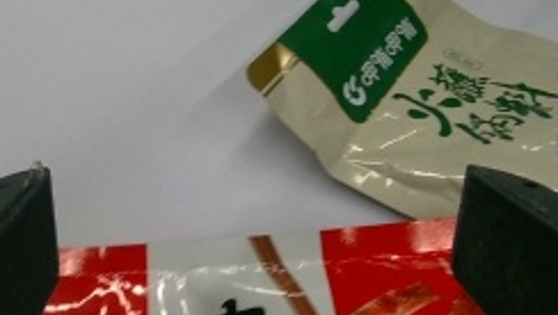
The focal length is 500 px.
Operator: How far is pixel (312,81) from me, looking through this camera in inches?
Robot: 7.8 in.
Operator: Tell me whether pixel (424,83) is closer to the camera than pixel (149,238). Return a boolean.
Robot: False
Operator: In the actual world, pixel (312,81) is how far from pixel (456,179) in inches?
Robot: 2.5 in.
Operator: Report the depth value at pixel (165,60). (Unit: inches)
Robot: 9.2 in.
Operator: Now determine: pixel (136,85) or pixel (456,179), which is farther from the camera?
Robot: Pixel (136,85).
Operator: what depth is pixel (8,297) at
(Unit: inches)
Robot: 2.8 in.
